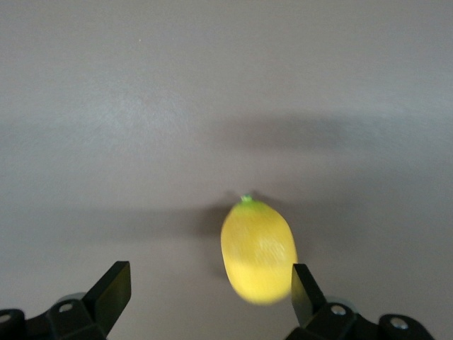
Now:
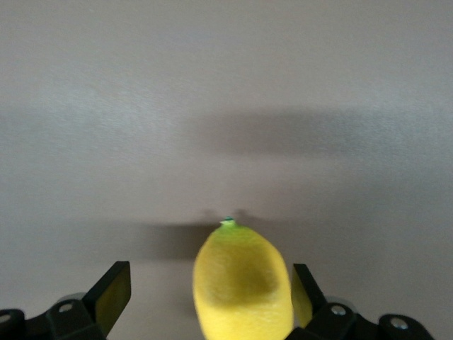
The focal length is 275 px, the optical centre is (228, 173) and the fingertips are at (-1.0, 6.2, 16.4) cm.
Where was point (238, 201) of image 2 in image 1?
[253, 184]
